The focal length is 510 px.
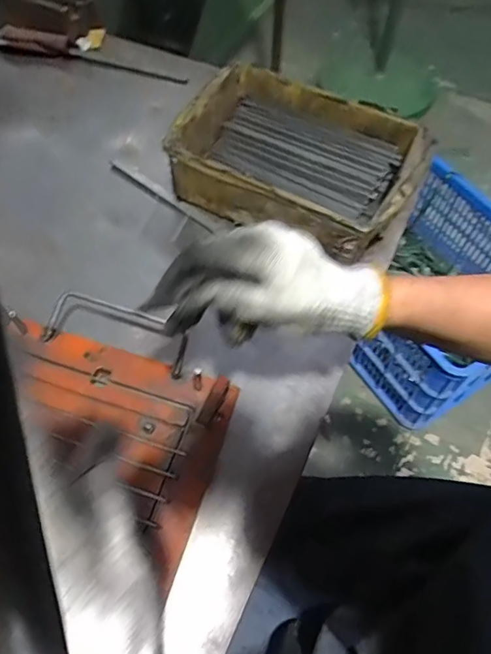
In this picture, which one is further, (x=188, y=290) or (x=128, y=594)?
(x=188, y=290)

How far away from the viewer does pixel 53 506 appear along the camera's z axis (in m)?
0.166

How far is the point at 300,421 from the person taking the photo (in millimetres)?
460

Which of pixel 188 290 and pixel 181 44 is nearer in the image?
pixel 188 290

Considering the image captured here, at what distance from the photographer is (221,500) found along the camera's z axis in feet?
1.399

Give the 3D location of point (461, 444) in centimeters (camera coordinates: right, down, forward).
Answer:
(50.0, 27.2, 118.0)

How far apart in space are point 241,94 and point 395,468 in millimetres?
846

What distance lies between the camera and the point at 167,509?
0.406 metres

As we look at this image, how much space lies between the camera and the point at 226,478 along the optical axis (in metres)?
0.433

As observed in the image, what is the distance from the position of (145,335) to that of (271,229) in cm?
21.4

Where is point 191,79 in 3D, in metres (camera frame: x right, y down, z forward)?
(-0.076, -0.351, 0.722)

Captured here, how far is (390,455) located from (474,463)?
182 millimetres

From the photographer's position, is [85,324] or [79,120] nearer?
[85,324]

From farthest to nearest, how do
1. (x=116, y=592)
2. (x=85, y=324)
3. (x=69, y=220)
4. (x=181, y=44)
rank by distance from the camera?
(x=181, y=44) > (x=69, y=220) > (x=85, y=324) > (x=116, y=592)

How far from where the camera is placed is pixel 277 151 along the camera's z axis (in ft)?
1.964

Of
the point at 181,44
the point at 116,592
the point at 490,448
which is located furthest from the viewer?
the point at 181,44

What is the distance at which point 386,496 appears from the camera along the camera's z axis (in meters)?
0.541

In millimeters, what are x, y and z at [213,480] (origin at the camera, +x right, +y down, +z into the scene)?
(-27, 130, 429)

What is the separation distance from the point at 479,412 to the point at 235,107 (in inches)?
36.58

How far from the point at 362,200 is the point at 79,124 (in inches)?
15.07

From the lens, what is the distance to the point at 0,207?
59.6 cm

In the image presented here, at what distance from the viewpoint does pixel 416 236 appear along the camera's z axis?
52.79 inches

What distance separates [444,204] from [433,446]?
1.923 ft
